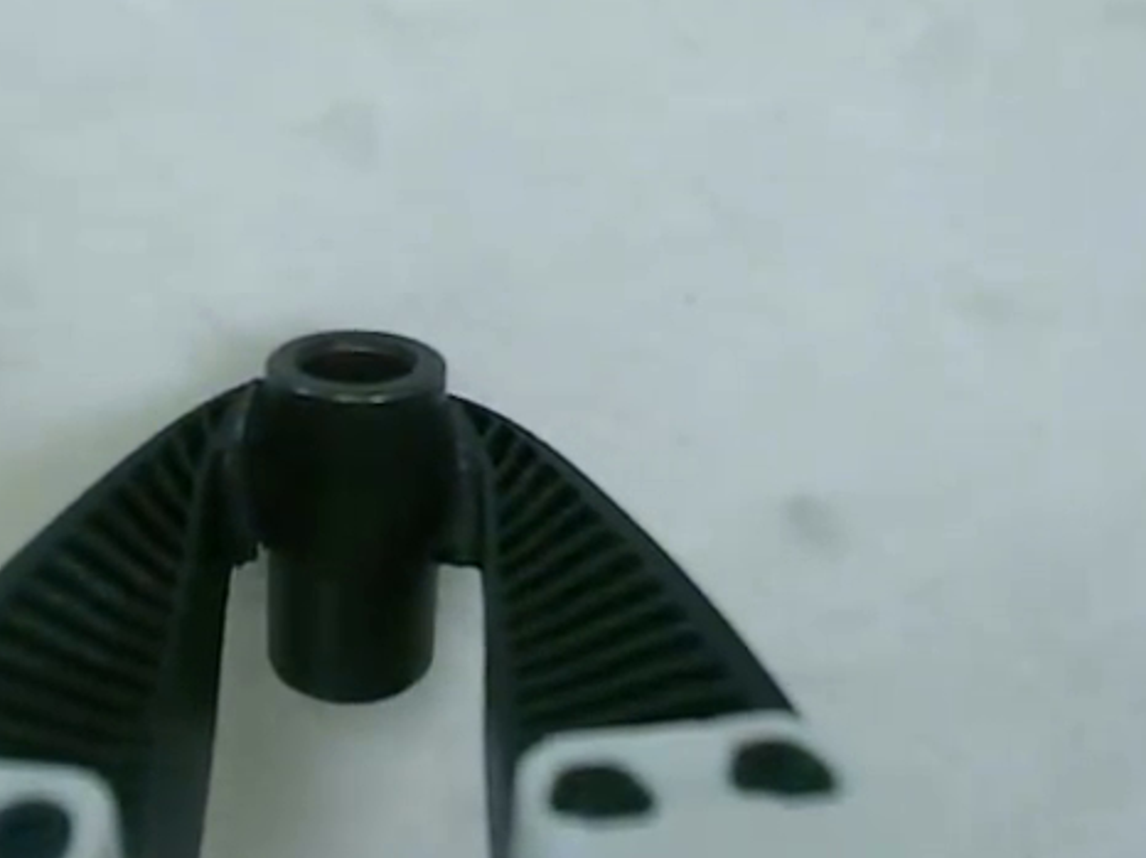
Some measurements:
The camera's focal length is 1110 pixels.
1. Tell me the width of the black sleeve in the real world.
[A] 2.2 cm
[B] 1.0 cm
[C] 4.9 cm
[A] 2.2 cm
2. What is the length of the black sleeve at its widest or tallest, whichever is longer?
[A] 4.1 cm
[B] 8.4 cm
[A] 4.1 cm
